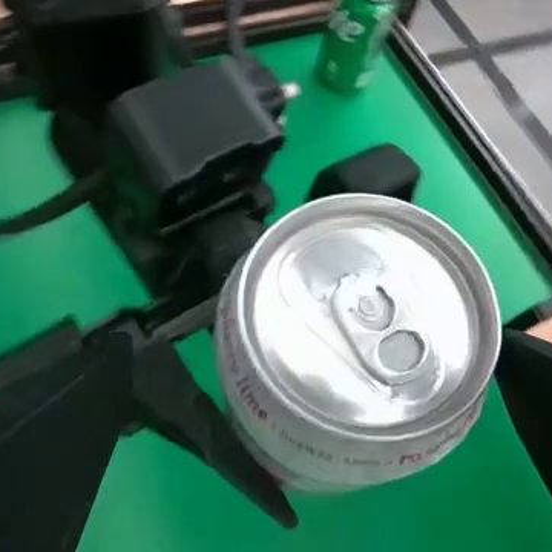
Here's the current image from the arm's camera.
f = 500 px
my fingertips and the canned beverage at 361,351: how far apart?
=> About 0.4 inches.
